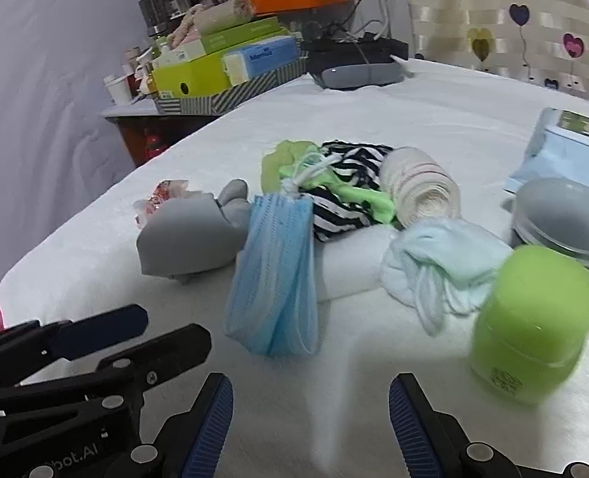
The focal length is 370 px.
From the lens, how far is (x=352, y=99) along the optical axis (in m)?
0.482

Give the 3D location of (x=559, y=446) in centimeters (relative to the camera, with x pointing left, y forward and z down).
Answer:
(-12.2, 11.4, 9.0)

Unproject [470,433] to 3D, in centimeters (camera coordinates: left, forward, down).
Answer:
(-8.0, 13.4, 8.6)

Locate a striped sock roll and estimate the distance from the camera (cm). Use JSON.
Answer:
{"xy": [342, 216], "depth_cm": 19.9}

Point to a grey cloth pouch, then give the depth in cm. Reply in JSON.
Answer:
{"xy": [185, 242], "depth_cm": 23.1}

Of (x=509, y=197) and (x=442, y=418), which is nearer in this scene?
(x=442, y=418)

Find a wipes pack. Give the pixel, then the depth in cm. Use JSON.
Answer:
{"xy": [577, 150], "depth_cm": 18.5}

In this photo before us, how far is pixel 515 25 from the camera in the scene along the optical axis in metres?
0.523

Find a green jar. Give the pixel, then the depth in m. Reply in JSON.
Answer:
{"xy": [532, 325], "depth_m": 0.110}

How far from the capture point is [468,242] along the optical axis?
0.168 metres

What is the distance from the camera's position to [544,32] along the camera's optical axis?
1.639 ft

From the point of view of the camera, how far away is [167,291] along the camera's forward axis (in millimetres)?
253

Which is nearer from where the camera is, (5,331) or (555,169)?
(5,331)

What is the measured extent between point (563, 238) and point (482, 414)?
3.62 inches

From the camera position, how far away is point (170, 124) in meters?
1.132

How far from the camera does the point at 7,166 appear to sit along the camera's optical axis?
851mm

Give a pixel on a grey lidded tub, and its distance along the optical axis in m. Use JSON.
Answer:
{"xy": [571, 222], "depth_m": 0.146}

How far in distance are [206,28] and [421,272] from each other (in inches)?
30.22

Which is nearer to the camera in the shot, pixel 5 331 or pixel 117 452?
pixel 117 452

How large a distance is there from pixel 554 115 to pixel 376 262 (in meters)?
0.205

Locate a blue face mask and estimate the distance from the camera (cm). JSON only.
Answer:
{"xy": [277, 284], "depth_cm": 17.3}

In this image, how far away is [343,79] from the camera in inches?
20.24

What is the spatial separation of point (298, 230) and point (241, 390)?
0.088m
